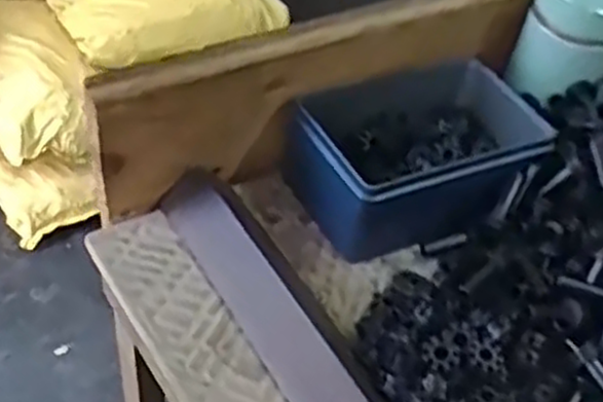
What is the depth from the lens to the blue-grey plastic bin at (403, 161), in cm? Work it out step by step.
Opposite edges: (295, 196), (551, 125)
Actual span across the line of sight ≈ 17.3 cm
Span in the image = √((551 - 295)² + (196 - 125)²) = 266 px
Focal length ≈ 780 px
Depth = focal length · actual span / span in the image = 780 · 17.3 / 266 = 50.7 cm
